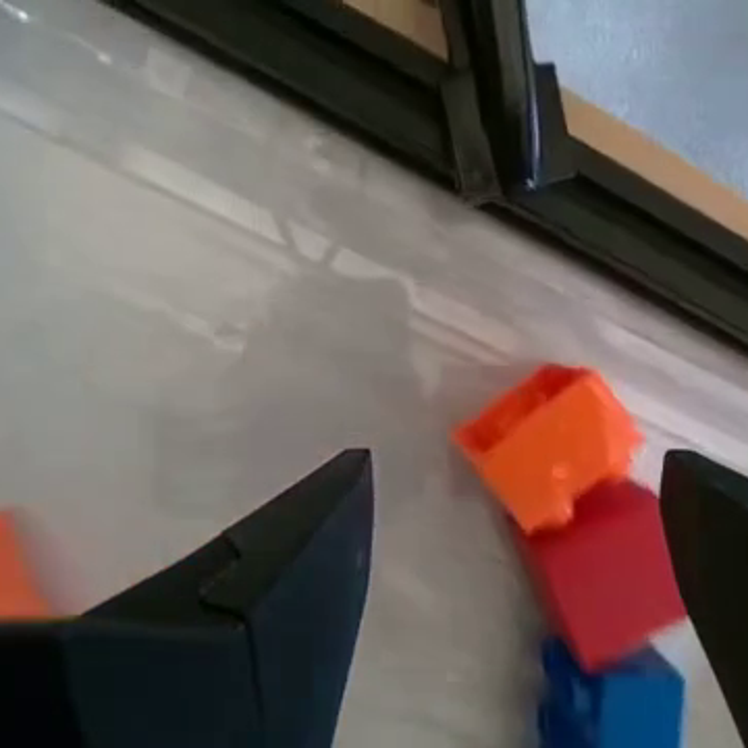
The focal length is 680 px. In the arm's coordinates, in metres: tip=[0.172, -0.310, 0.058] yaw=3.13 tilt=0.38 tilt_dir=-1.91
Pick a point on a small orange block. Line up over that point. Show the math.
Small orange block: pixel (551, 439)
Going straight down, the gripper lands at: (480, 464)
Offset right in the image ≈ 0.015 m
Offset up in the image ≈ 0.005 m
Image right, in the arm's axes = (cos(yaw), sin(yaw)) = (cos(3.13), sin(3.13)) = (-1.000, 0.012)
Image up, in the arm's axes = (-sin(yaw), cos(yaw)) = (-0.012, -1.000)
Move = offset right × image right + offset up × image up = 0.015 × (-1.000, 0.012) + 0.005 × (-0.012, -1.000) = (-0.015, -0.005) m
Goal = tip + move = (0.172, -0.310) + (-0.015, -0.005) = (0.157, -0.315) m
Length of the move = √((-0.015)² + (-0.005)²) = 0.016 m
Lined up before moving (within 0.02 m)? 0.016 < 0.02, so yes
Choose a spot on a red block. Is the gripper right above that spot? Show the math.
Red block: pixel (601, 568)
Going straight down, the gripper lands at: (480, 464)
Offset right in the image ≈ 0.027 m
Offset up in the image ≈ -0.023 m
Image right, in the arm's axes = (cos(yaw), sin(yaw)) = (cos(3.13), sin(3.13)) = (-1.000, 0.012)
Image up, in the arm's axes = (-sin(yaw), cos(yaw)) = (-0.012, -1.000)
Move = offset right × image right + offset up × image up = 0.027 × (-1.000, 0.012) + (-0.023) × (-0.012, -1.000) = (-0.027, 0.023) m
Goal = tip + move = (0.172, -0.310) + (-0.027, 0.023) = (0.145, -0.287) m
Length of the move = √((-0.027)² + 0.023²) = 0.035 m
Lined up (within 0.02 m)? 0.035 ≥ 0.02, so no
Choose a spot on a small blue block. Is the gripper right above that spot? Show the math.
Small blue block: pixel (609, 709)
Going straight down, the gripper lands at: (480, 464)
Offset right in the image ≈ 0.030 m
Offset up in the image ≈ -0.054 m
Image right, in the arm's axes = (cos(yaw), sin(yaw)) = (cos(3.13), sin(3.13)) = (-1.000, 0.012)
Image up, in the arm's axes = (-sin(yaw), cos(yaw)) = (-0.012, -1.000)
Move = offset right × image right + offset up × image up = 0.030 × (-1.000, 0.012) + (-0.054) × (-0.012, -1.000) = (-0.029, 0.054) m
Goal = tip + move = (0.172, -0.310) + (-0.029, 0.054) = (0.143, -0.256) m
Length of the move = √((-0.029)² + 0.054²) = 0.061 m
Lined up (within 0.02 m)? 0.061 ≥ 0.02, so no
